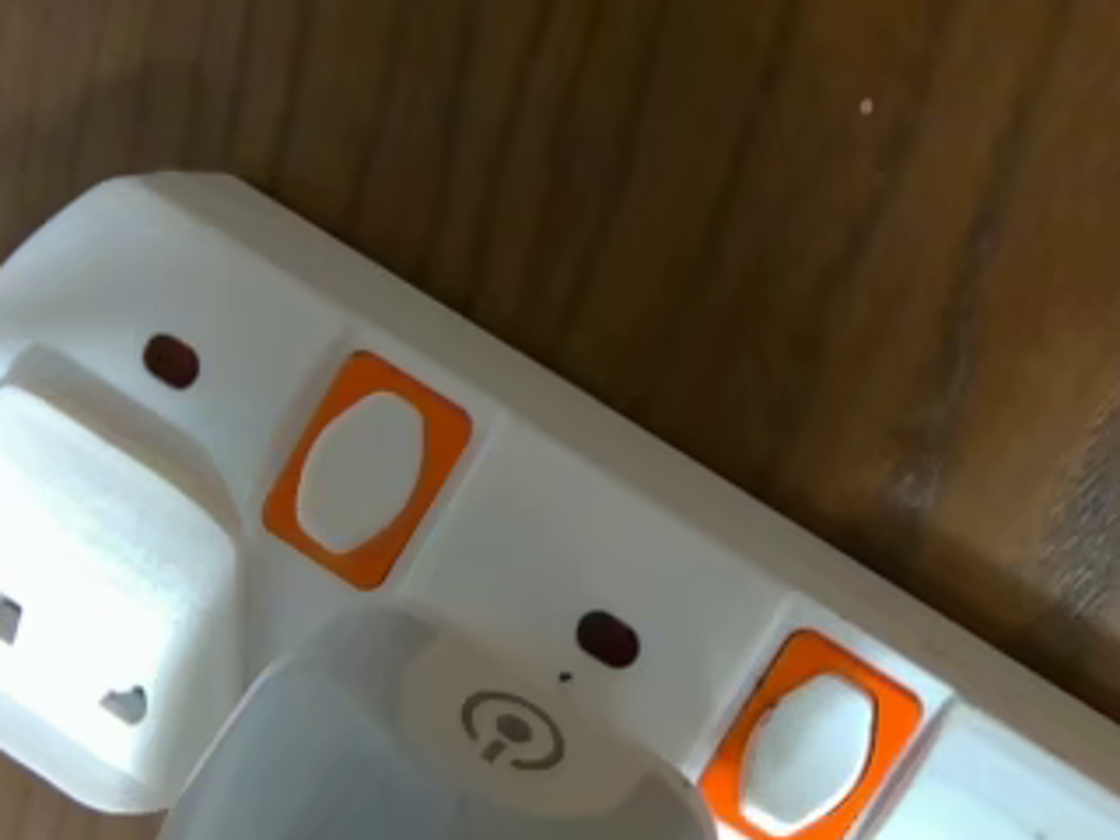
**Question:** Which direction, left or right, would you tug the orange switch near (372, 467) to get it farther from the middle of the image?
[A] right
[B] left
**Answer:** B

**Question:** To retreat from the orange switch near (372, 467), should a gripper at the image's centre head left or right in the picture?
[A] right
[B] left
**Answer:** A

